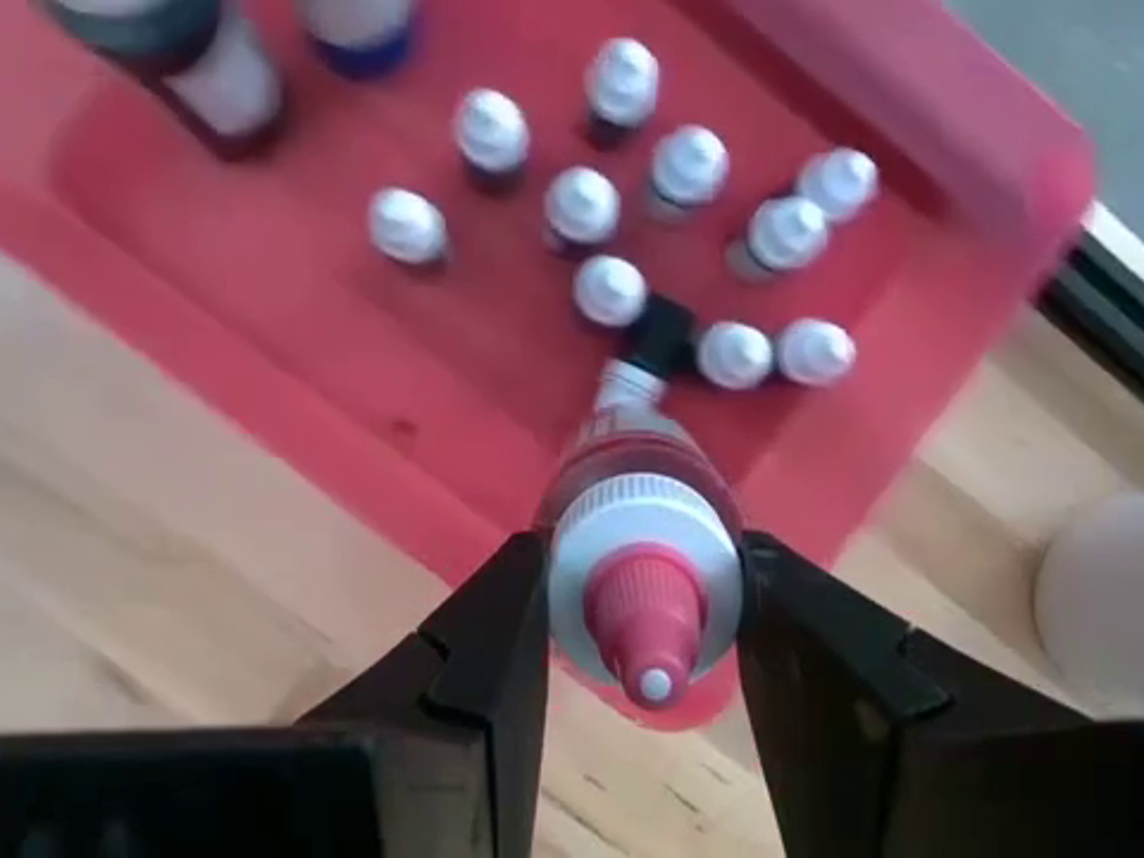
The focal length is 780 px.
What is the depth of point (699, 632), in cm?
9.1
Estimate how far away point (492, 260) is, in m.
0.24
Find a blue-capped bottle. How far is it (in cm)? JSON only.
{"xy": [372, 51], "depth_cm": 21.8}
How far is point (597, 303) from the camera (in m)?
0.21
